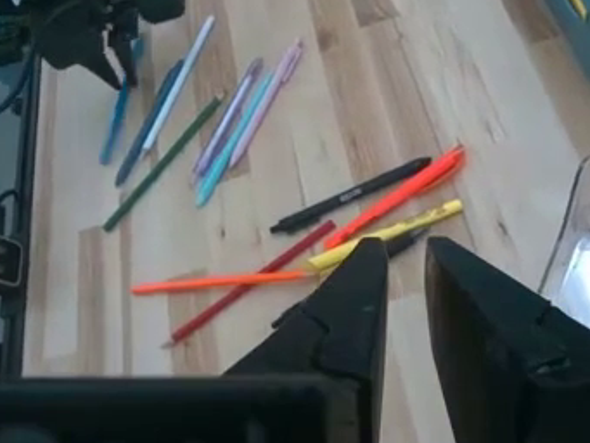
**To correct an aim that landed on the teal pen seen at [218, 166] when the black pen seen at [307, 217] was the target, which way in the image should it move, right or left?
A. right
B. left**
A.

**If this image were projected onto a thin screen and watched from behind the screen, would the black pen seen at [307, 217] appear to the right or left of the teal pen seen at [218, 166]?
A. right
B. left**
B.

